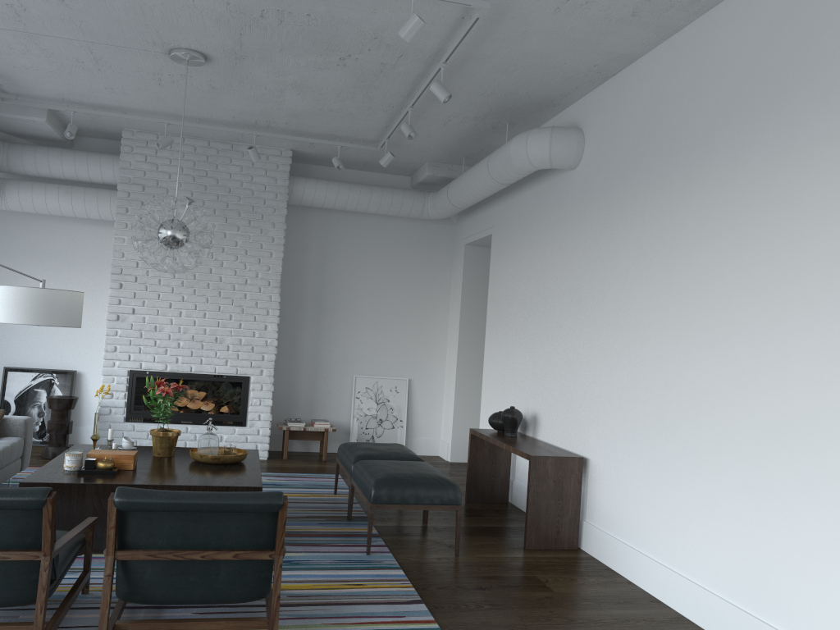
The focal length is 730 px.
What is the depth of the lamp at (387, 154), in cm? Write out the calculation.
Endpoints: (388, 140), (381, 165)
Physical span ≈ 24.3 cm
Span in pixels = √((388 - 381)² + (165 - 140)²) = 26 px
Distance = focal length · physical span / span in pixels = 730 · 24.3 / 26 = 682.3 cm
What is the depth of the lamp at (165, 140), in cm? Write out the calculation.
Endpoints: (167, 124), (159, 148)
Physical span ≈ 23.7 cm
Span in pixels = √((167 - 159)² + (148 - 124)²) = 25 px
Distance = focal length · physical span / span in pixels = 730 · 23.7 / 25 = 692.0 cm
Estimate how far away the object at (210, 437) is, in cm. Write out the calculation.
Endpoints: (210, 418), (207, 455)
Physical span ≈ 25.5 cm
Span in pixels = √((210 - 207)² + (455 - 418)²) = 37 px
Distance = focal length · physical span / span in pixels = 730 · 25.5 / 37 = 503.1 cm
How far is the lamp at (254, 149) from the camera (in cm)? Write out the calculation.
Endpoints: (254, 135), (260, 161)
Physical span ≈ 25.0 cm
Span in pixels = √((260 - 254)² + (161 - 135)²) = 27 px
Distance = focal length · physical span / span in pixels = 730 · 25.0 / 27 = 675.9 cm
